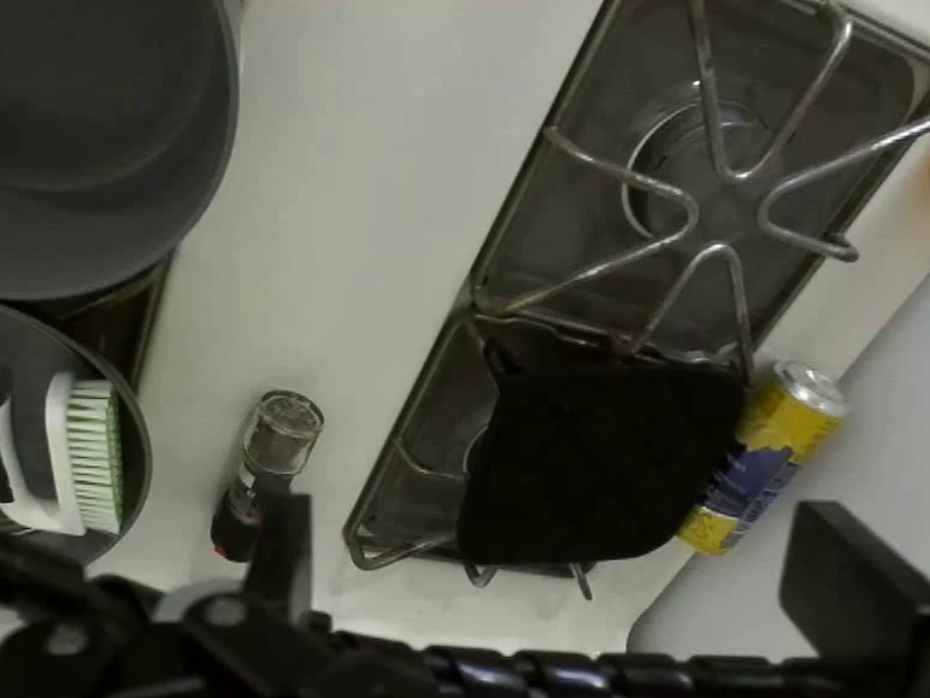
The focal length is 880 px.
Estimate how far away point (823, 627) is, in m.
0.148
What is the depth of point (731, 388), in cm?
57.5
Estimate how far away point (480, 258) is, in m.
0.521
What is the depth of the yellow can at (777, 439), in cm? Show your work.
Actual size ≈ 14.6 cm
Edges: (721, 553), (813, 370)
Apparent size = √((813 - 721)² + (553 - 370)²) = 205 px
Depth = focal length · actual size / apparent size = 880 · 14.6 / 205 = 62.7 cm
